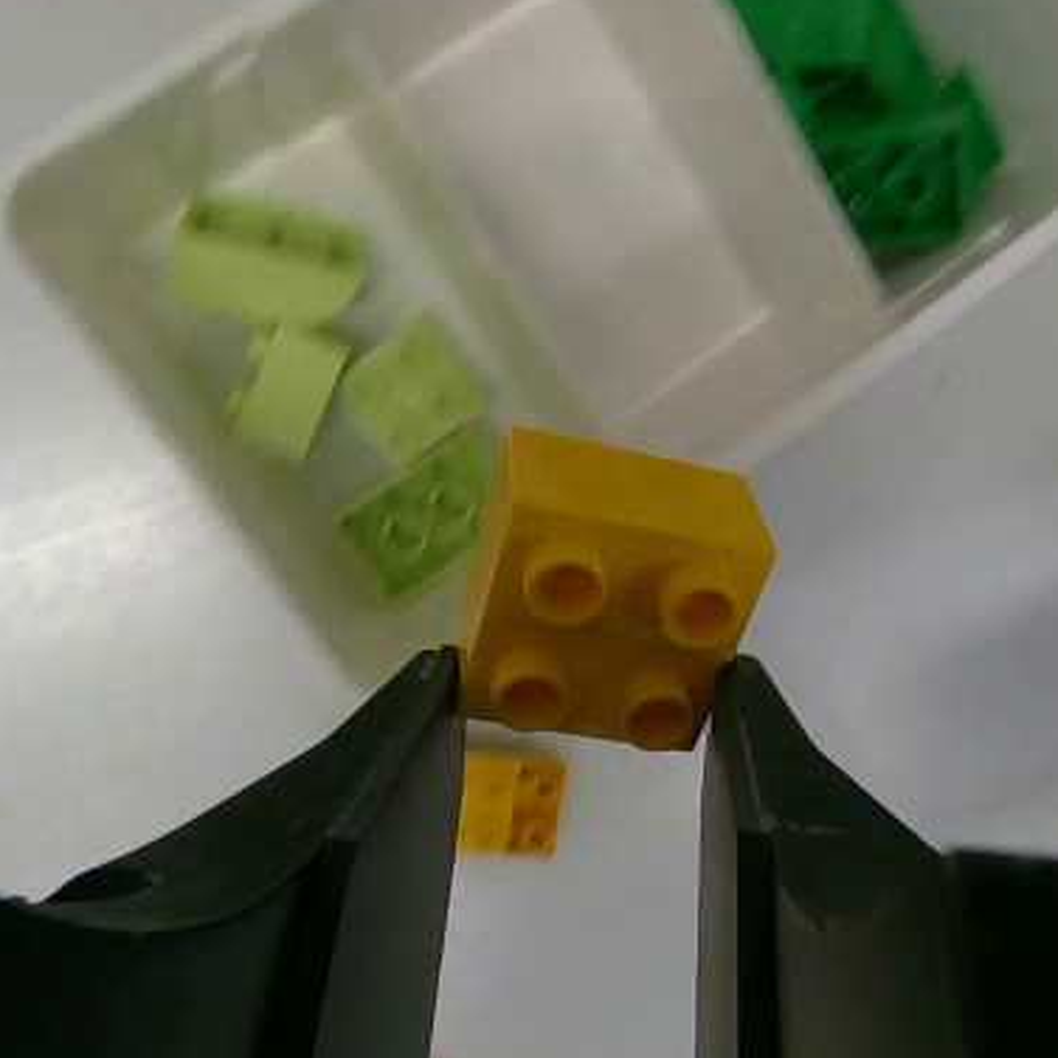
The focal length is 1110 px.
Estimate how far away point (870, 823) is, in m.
0.09
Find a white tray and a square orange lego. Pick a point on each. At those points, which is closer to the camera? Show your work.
White tray: pixel (125, 113), depth ≈ 22.2 cm
Square orange lego: pixel (617, 592), depth ≈ 13.2 cm
Depths: 13.2 < 22.2
Closer: square orange lego
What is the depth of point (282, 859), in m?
0.08
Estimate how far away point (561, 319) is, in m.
0.34
